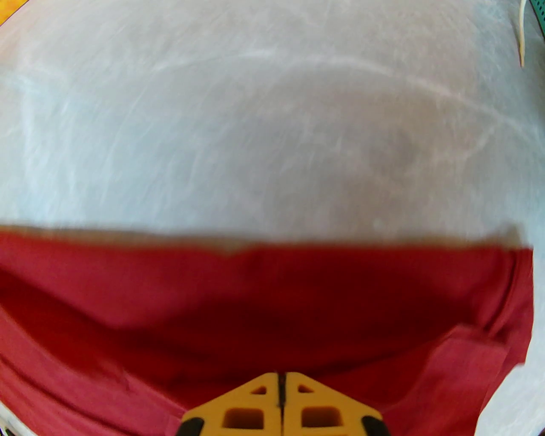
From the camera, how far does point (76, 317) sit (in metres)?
0.154

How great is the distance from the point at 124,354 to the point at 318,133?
17.6 cm

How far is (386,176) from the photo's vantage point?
0.143m

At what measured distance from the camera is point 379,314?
0.144 m

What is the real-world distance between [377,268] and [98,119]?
0.193 m

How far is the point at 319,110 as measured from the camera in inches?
5.60

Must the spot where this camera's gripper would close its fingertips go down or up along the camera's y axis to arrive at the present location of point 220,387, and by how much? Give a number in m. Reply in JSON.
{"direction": "down", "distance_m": 0.040}

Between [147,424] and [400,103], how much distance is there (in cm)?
27.5

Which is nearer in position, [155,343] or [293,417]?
[293,417]

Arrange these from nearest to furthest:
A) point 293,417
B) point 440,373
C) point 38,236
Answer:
point 293,417 < point 440,373 < point 38,236

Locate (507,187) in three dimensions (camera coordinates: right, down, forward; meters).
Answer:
(0.156, -0.030, 0.138)

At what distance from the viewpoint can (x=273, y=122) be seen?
0.144 meters

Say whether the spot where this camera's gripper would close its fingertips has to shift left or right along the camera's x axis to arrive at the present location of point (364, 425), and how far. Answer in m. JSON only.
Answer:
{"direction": "right", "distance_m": 0.020}

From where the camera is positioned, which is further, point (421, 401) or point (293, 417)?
point (421, 401)

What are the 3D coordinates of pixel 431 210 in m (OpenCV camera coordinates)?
(0.089, -0.012, 0.142)

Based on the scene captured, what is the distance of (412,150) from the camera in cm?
14.1

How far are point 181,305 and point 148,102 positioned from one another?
12.1 centimetres

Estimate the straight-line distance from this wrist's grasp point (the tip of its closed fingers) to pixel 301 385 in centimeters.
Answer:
1.4

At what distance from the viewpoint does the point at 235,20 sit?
0.141 metres

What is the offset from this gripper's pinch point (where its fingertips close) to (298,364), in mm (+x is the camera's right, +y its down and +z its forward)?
(12, 23, 54)

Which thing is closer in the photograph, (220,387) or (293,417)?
(293,417)

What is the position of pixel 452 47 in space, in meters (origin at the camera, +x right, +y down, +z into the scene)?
(0.126, -0.130, 0.134)

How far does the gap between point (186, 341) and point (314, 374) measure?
7.4 centimetres

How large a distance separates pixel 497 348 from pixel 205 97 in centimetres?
23.5

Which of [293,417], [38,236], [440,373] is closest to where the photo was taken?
[293,417]

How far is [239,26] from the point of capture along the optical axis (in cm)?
14.1

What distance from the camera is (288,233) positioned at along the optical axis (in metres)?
0.147
